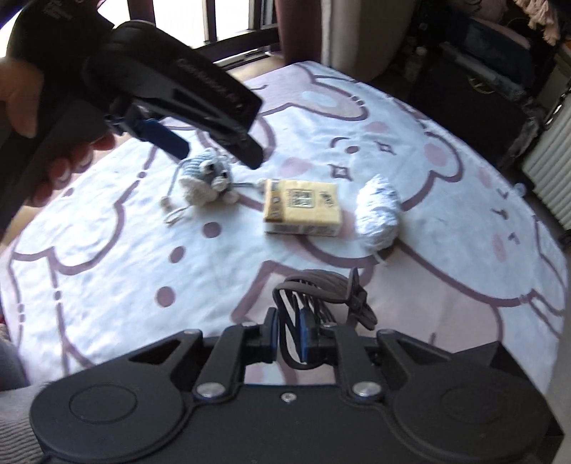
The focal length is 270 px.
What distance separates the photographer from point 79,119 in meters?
0.092

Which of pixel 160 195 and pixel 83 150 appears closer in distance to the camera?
pixel 83 150

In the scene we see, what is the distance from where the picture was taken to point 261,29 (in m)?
0.477

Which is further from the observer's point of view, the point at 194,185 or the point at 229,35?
the point at 229,35

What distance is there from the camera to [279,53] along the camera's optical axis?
2.018 ft

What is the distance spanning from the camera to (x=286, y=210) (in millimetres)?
253

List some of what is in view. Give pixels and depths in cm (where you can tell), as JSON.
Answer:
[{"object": "pack", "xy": [301, 207], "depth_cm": 25.6}, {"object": "yarn ball", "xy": [378, 213], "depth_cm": 24.7}, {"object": "mouse", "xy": [207, 177], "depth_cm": 25.2}, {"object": "dark coiled cable", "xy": [320, 296]}]

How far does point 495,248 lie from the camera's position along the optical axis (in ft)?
0.951

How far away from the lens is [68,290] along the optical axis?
21.9cm

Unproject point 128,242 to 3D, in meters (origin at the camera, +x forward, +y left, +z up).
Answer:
(0.255, 0.180, 0.005)

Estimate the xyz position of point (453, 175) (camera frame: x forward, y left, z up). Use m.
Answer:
(0.348, -0.254, 0.112)

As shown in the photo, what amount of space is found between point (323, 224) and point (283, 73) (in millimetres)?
393

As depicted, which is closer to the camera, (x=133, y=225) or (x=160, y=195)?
(x=133, y=225)

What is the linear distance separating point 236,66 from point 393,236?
2.073 ft

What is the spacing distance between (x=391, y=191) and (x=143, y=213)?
278 mm

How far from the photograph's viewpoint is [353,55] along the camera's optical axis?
0.453 meters

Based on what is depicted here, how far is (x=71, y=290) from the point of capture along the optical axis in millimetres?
219

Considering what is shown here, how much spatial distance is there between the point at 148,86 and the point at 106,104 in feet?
0.113
